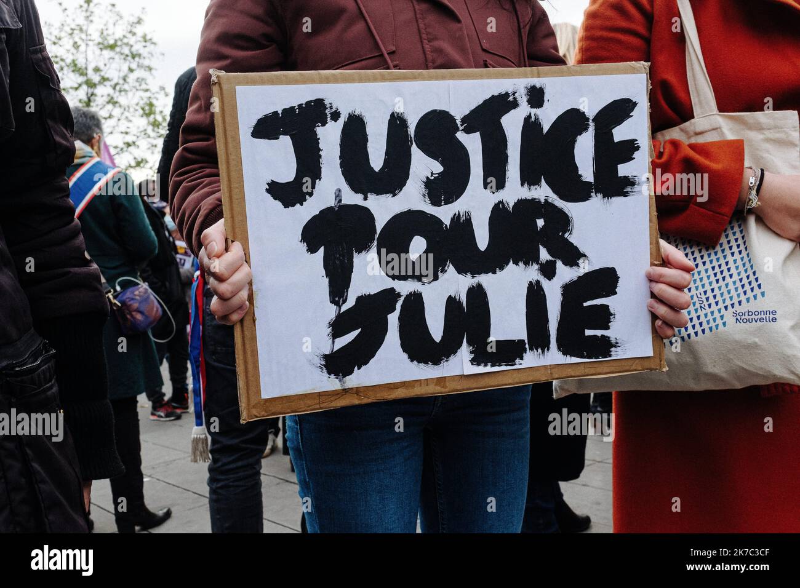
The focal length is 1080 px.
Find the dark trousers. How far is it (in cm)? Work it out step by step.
Location: (231, 437)
Edges: (207, 288), (243, 531)
Size in pixels = sqrt((243 - 207)^2 + (531 - 288)^2) = 246 px
Actual size: about 40.2 cm
Distance from the camera = focal length * actual size / size in pixels = 1080 * 40.2 / 246 = 176.5 cm
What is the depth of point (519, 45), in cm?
130.6
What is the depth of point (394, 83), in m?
1.197
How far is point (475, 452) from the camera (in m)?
1.280
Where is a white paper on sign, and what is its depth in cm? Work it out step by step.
Location: (503, 289)
Edges: (250, 257), (647, 221)
Size in pixels = sqrt((647 - 250)^2 + (257 - 221)^2) = 399 px
Actual size: about 44.8 cm
Distance from the camera = focal length * actual size / size in pixels = 1080 * 44.8 / 399 = 121.3 cm
